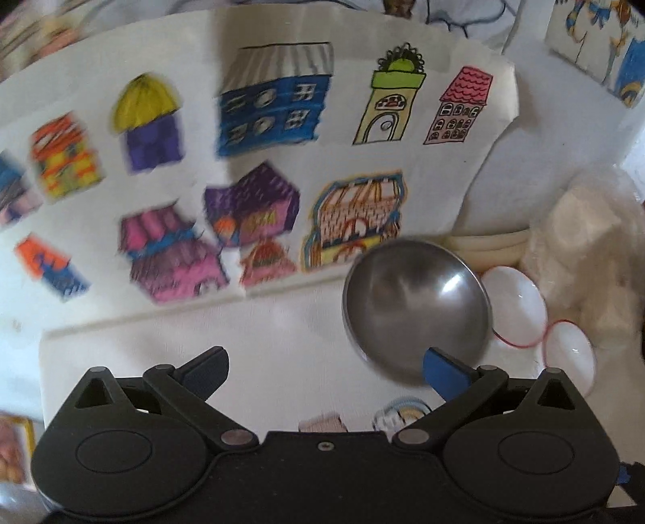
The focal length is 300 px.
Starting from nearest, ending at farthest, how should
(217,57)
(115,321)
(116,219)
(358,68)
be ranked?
(217,57)
(358,68)
(116,219)
(115,321)

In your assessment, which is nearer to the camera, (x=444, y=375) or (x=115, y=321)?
(x=444, y=375)

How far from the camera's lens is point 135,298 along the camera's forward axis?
0.22 m

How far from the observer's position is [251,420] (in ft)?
0.70

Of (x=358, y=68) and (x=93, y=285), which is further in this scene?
(x=93, y=285)

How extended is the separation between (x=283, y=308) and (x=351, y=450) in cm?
21.3

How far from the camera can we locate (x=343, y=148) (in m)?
0.17

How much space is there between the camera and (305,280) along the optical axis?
0.885 feet

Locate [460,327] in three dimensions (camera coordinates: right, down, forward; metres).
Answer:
(0.114, 0.041, 0.233)

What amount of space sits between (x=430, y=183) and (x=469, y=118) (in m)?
0.06

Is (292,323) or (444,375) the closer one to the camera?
(444,375)

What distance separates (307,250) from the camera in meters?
0.24

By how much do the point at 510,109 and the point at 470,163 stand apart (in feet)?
0.20

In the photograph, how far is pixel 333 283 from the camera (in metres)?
0.28

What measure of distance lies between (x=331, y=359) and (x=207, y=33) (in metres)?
0.24

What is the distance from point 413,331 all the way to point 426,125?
0.16 metres

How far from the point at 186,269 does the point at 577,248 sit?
0.34 meters

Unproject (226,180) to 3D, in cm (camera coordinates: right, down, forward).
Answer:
(-5.7, -5.6, 15.9)

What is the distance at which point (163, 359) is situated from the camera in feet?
0.75

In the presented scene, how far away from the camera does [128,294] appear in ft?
0.70

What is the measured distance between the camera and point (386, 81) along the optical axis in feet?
0.43

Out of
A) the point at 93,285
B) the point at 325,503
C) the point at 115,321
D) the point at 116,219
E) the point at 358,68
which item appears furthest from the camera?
the point at 115,321

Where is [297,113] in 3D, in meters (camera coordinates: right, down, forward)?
(-0.015, -0.085, 0.138)
